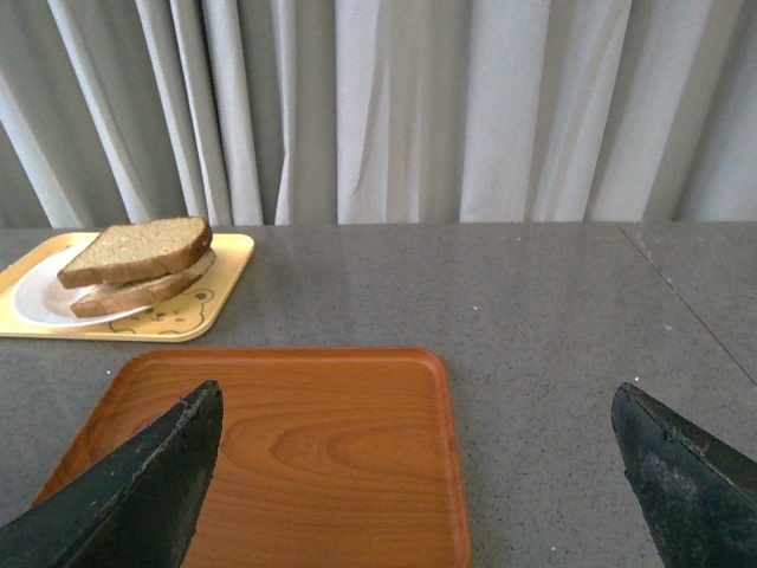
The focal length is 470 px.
Please report the distance between the lens and the brown wood-grain tray at (337,472). I need it in inches. Tell me briefly. Answer: Maybe 14 in.
Compared with the jaws, is the brown wood-grain tray at (337,472) on the left or the right? Tell me briefly. Answer: Left, judging by the image.
up/down in my cam frame to face the brown wood-grain tray at (337,472)
Tell me briefly. Answer: Move the hand down.
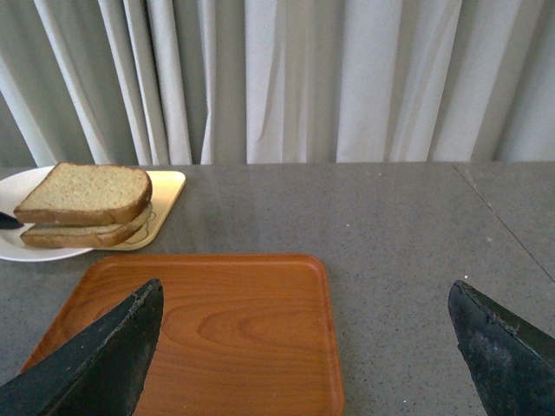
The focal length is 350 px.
Please report the distance between the lens and the dome-edged brown bread slice at (83,195). I need it in inches. Tell me briefly. Answer: Maybe 17 in.
Compared with the jaws, is the brown wood-grain tray at (247,347) on the left or the right? Tell me briefly. Answer: Left, judging by the image.
up/down in my cam frame to face the brown wood-grain tray at (247,347)
Tell me briefly. Answer: Move the hand down.
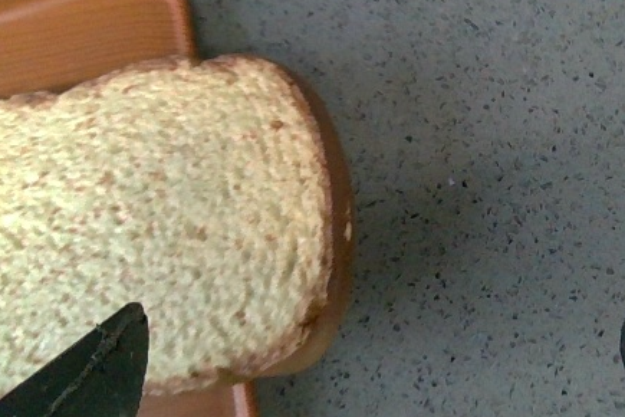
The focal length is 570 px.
Please report the distance between the lens and the dome-edged brown bread slice at (180,186). I need it in inches. Tell me briefly. Answer: Maybe 7 in.
Compared with the jaws, is the dome-edged brown bread slice at (180,186) on the left or the right? Tell me briefly. Answer: Left, judging by the image.
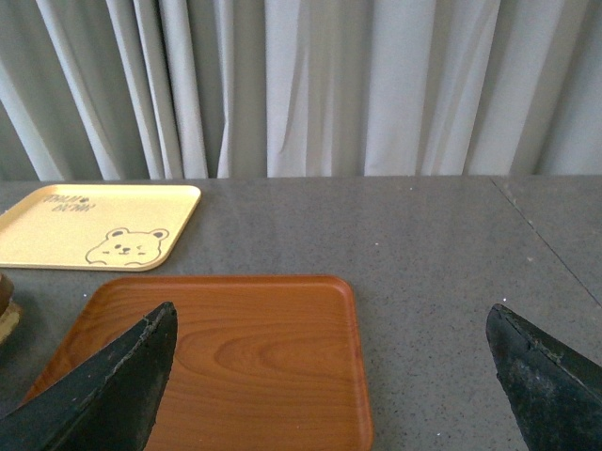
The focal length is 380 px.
Please report the distance between the lens and the brown wood-grain tray at (268,376). I need it in inches. Tell me briefly. Answer: Maybe 14 in.
Compared with the jaws, is the brown wood-grain tray at (268,376) on the left or the right? Tell me briefly. Answer: Left, judging by the image.
